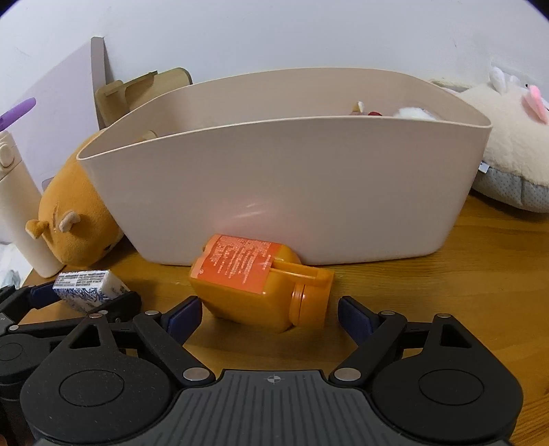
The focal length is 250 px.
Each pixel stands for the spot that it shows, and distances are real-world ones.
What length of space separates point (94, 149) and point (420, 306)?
0.899 feet

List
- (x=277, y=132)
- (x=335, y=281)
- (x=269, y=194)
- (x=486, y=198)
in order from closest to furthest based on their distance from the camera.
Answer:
1. (x=277, y=132)
2. (x=269, y=194)
3. (x=335, y=281)
4. (x=486, y=198)

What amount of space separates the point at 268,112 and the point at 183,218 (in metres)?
0.196

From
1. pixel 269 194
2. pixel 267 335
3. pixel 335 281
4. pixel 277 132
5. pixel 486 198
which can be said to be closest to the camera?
pixel 277 132

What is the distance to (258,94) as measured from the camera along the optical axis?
0.267m

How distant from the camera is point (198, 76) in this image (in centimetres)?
39.9

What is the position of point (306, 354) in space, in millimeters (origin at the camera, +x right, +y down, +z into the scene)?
(21, 70, 145)

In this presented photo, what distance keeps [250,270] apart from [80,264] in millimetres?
182

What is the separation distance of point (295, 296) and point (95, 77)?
1.855 ft

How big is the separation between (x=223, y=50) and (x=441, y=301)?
1.597ft

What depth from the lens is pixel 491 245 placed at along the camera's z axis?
17.9cm

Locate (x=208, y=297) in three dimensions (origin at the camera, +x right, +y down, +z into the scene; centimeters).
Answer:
(-3.8, 3.4, 14.4)

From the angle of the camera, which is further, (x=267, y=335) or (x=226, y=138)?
(x=267, y=335)

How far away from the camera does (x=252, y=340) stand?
15.6 centimetres

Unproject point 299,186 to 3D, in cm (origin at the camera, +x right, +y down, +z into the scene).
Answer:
(1.3, -2.7, 12.7)

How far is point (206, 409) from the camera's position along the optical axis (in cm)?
4.5

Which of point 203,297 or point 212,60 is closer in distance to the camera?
point 203,297

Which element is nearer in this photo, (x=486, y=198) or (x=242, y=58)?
(x=486, y=198)

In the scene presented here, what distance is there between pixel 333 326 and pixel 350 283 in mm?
38

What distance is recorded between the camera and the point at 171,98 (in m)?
0.257

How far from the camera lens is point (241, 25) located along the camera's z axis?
0.328 meters

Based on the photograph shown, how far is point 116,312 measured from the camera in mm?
139

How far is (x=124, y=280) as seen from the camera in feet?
0.685
